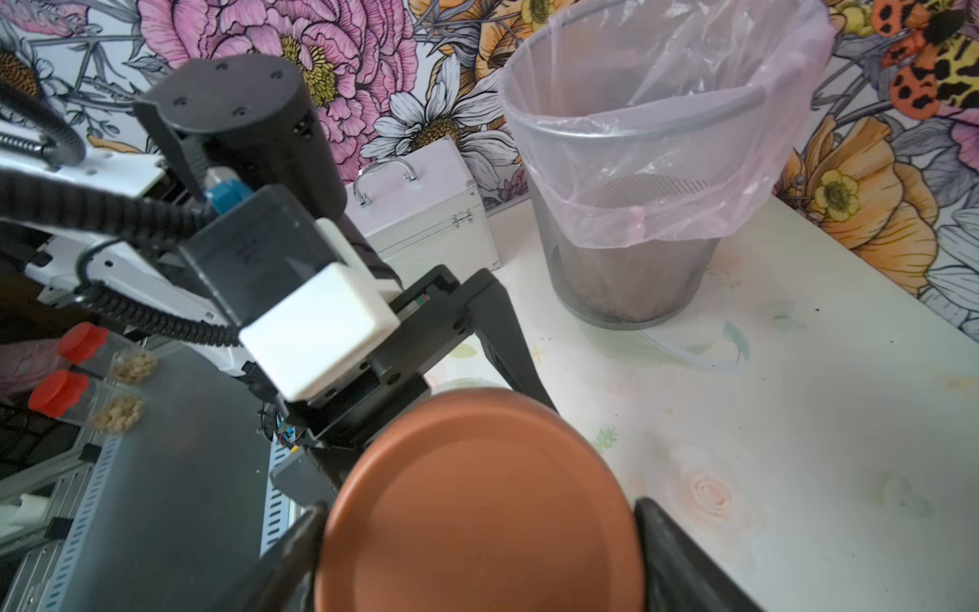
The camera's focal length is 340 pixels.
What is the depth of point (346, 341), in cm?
8.7
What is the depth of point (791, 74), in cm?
23.8
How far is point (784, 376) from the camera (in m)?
0.398
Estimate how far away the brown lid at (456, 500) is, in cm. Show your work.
True size ≈ 6.5 cm
Edges: (336, 500), (626, 500)
Size in the image = 626 - 336 = 290 px
Depth = focal length × true size / size in the image = 340 × 6.5 / 290 = 7.6 cm
